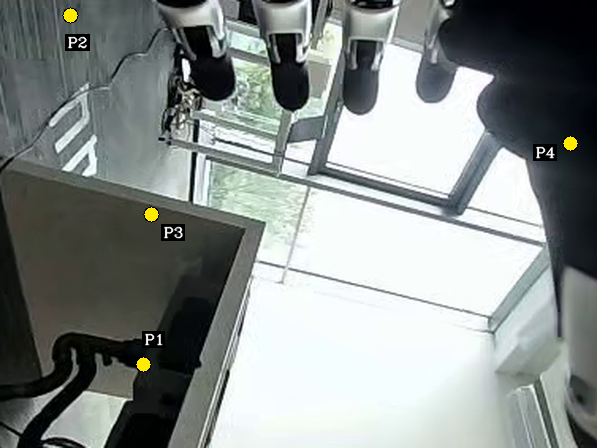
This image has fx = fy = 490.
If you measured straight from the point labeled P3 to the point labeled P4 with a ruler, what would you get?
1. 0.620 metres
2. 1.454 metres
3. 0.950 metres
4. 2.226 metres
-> 2.
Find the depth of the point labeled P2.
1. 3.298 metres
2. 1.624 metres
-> 2.
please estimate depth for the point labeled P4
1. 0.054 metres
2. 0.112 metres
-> 1.
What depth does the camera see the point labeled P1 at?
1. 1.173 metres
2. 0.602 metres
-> 1.
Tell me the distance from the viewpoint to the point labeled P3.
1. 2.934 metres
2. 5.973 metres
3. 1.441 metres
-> 3.
